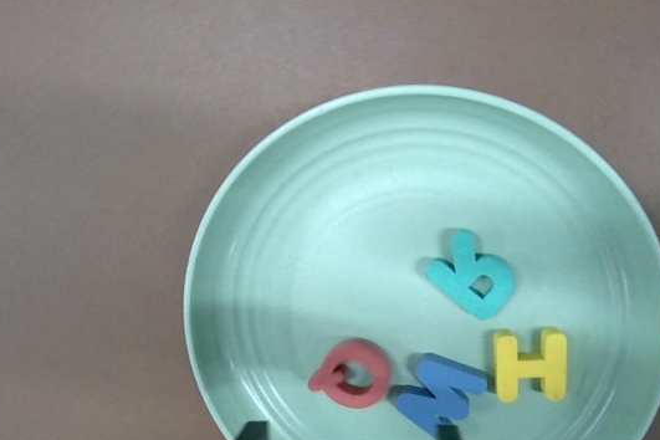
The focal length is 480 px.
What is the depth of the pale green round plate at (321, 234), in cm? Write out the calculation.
Real size ~ 19.6 cm
Opposite edges: (195, 376), (656, 240)
Size in the image = sqrt((656 - 195)**2 + (376 - 240)**2) = 481 px
Depth = focal length * real size / size in the image = 480 * 19.6 / 481 = 19.6 cm
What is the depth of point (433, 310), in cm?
21.6
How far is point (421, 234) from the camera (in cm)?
20.8
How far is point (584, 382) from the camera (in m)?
0.208
